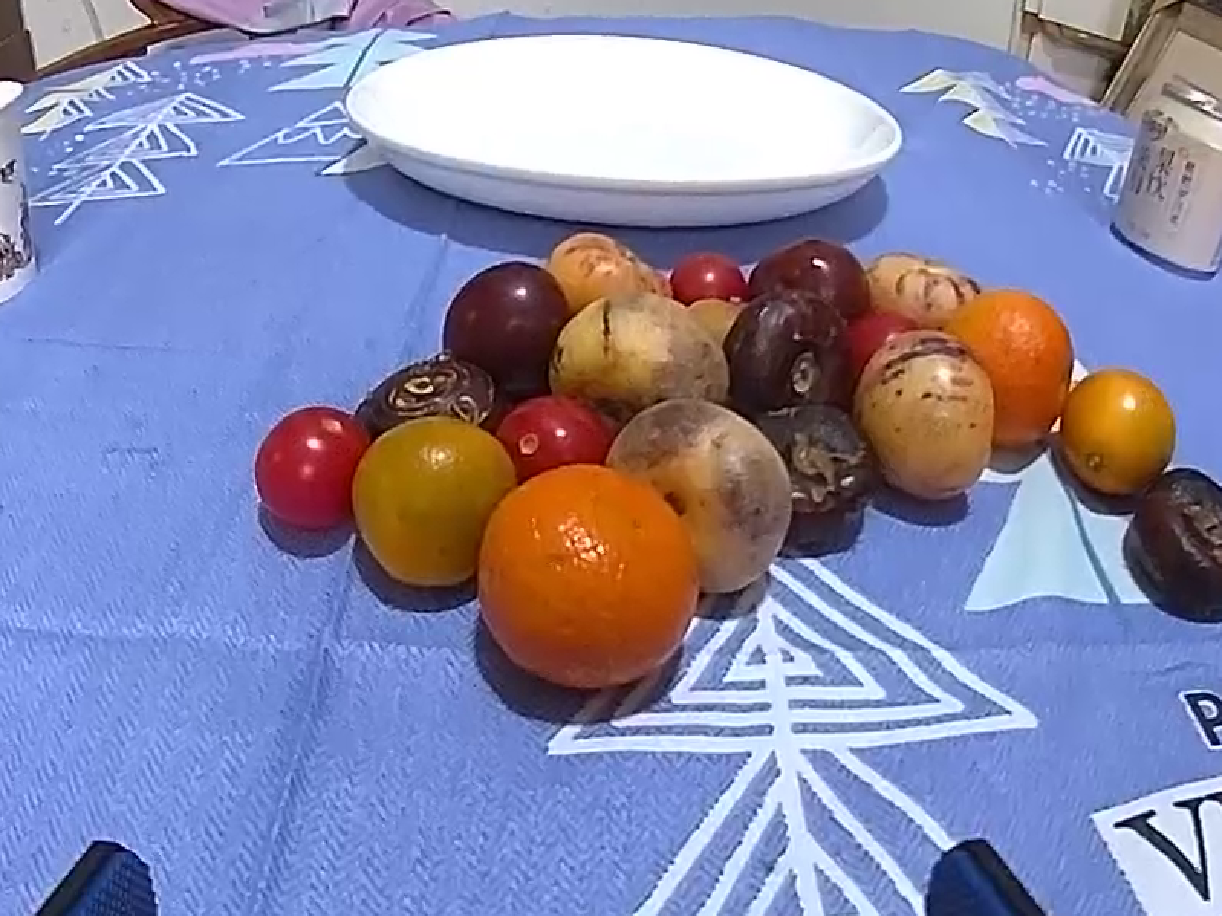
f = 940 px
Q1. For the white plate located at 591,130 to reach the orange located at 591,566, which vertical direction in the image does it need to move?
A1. down

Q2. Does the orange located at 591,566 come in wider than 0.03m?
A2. Yes.

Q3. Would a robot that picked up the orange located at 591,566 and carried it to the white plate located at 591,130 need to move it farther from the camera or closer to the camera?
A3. farther

